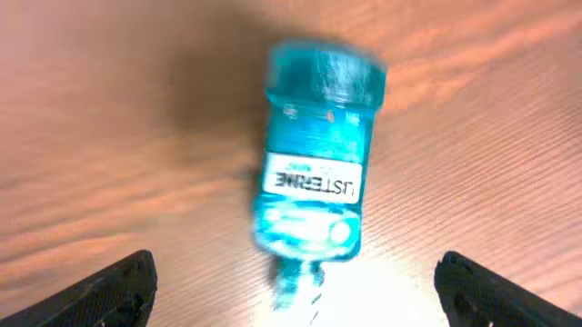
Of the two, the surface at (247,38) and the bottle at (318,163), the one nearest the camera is the bottle at (318,163).
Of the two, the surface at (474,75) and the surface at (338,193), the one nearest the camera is the surface at (338,193).
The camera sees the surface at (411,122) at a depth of 0.23m.
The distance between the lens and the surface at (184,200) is 0.22m.
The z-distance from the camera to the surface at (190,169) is 0.22m.
